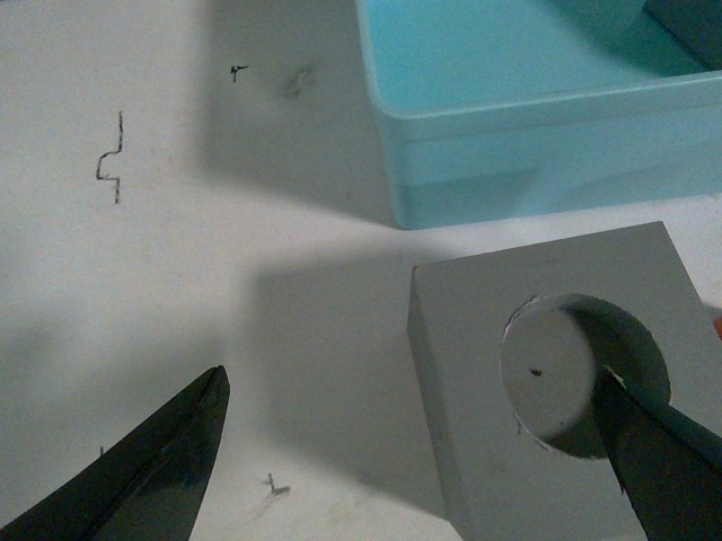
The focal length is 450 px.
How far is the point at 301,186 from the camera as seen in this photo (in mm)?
266

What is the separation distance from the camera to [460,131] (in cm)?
16.0

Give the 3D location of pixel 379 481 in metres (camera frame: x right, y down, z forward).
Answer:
(0.009, 0.093, 0.204)

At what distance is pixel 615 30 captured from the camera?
0.298 metres

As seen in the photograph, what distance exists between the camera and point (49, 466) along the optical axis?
217mm

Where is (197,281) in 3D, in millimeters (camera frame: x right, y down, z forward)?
(-89, 2, 247)

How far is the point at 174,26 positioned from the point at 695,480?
0.381m

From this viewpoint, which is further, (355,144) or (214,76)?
(214,76)

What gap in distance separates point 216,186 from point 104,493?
228 mm

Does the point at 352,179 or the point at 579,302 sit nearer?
the point at 579,302

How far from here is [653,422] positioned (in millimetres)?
81

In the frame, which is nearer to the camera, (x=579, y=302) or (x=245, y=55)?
(x=579, y=302)

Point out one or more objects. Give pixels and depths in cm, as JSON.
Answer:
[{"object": "box", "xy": [543, 157], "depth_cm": 18.4}, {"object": "cube", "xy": [475, 316], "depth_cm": 14.4}]

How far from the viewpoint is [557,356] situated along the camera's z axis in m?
0.152

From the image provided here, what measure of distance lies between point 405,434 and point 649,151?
16.4cm

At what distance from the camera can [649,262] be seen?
5.85 inches

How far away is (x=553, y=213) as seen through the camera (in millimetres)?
245

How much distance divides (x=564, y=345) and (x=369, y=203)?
0.140m
